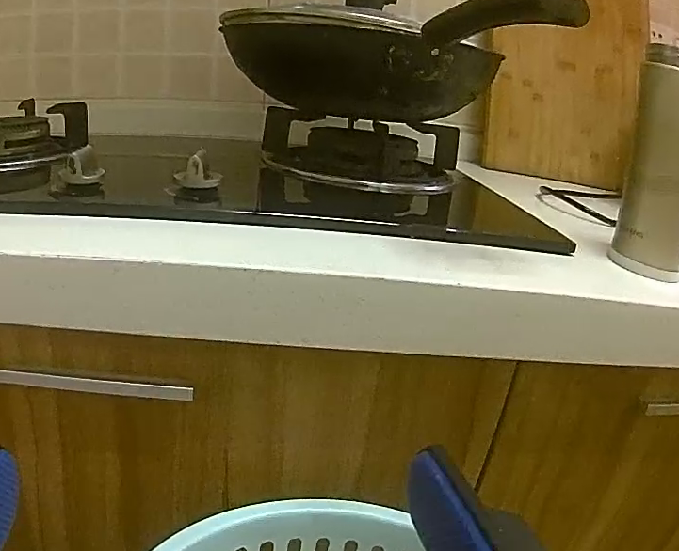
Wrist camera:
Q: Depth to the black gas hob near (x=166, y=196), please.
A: 43.3 centimeters
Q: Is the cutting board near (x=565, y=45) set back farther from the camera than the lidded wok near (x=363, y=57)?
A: yes
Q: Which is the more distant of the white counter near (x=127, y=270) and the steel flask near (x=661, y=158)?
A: the steel flask
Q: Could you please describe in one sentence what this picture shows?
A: It shows a kitchen counter with a lidded dark pan on a black gas stove, a metallic bottle and a wooden board to the right, and wooden cabinets below.
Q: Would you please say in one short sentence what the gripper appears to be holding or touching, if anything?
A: The gripper does not clearly appear to be holding anything, though a pale blue-green slotted item is between its fingers at the bottom edge.
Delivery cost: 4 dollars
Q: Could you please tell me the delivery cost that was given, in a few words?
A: 4 dollars
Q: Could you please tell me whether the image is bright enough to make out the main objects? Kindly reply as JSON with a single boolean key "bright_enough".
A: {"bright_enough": true}
